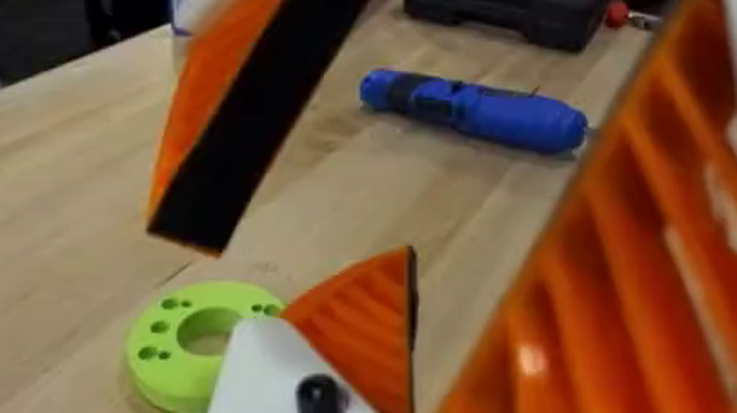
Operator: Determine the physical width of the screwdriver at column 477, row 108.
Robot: 1.9 in
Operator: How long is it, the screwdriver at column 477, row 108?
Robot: 8.1 in
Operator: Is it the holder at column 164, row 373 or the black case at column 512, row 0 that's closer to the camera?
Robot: The holder
